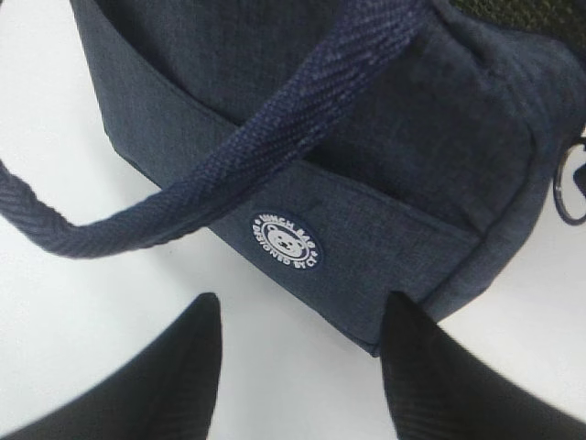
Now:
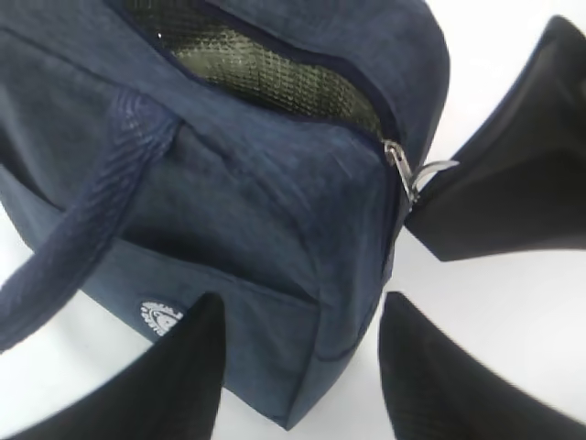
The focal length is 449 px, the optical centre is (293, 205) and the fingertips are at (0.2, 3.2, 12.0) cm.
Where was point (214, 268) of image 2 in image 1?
[367, 185]
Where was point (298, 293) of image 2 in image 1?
[459, 223]
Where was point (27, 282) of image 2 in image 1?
[208, 182]
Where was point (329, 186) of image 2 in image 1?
[563, 106]
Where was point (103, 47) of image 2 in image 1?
out of view
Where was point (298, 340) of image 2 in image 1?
[435, 271]
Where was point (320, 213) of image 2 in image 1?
[554, 134]
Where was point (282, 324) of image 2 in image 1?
[426, 254]
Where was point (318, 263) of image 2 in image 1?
[525, 191]
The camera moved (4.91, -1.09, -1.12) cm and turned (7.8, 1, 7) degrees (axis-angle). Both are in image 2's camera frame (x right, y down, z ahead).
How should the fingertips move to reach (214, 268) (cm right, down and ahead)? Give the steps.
Same point in image 1: (367, 185)
Lens distortion: small
Corrected for the turn = (367, 185) rotated by (-7.8, -1, -7) degrees = (360, 238)
Disparity in x = 360 - 214 = 146 px
Pixels from centre = 360 - 293 = 67 px
Depth = (focal length · move right - pixels from centre · move ahead) / disparity = (449 · 4.91 - 67 · (-1.12)) / 146 = (2204.59 - (-75.04)) / 146 = 2279.63 / 146 = 15.6 cm
Right of the camera = (x - centre x) · depth / focal length = (214 - 293) · 15.6 / 449 = -2.7 cm
Down from the camera = (y - centre y) · depth / focal length = (268 - 205) · 15.6 / 449 = 2.2 cm
Offset = (right, down, depth) - fingertips = (-2.7, 2.2, 15.6) - (0.2, 3.2, 12.0) = (-2.9, -1.0, 3.6) cm
Between the fingers? no
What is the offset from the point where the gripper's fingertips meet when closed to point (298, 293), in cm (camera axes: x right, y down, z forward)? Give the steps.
Same point in image 1: (459, 223)
Lens distortion: small
Corrected for the turn = (459, 223) rotated by (-7.8, -1, -7) degrees = (457, 264)
Disparity in x = 457 - 298 = 159 px
Pixels from centre = 457 - 293 = 164 px
Depth = (focal length · move right - pixels from centre · move ahead) / disparity = (449 · 4.91 - 164 · (-1.12)) / 159 = (2204.59 - (-183.68)) / 159 = 2388.27 / 159 = 15.0 cm
Right of the camera = (x - centre x) · depth / focal length = (298 - 293) · 15.0 / 449 = 0.2 cm
Down from the camera = (y - centre y) · depth / focal length = (293 - 205) · 15.0 / 449 = 2.9 cm
Offset = (right, down, depth) - fingertips = (0.2, 2.9, 15.0) - (0.2, 3.2, 12.0) = (0.0, -0.3, 3.0) cm
Between the fingers? no
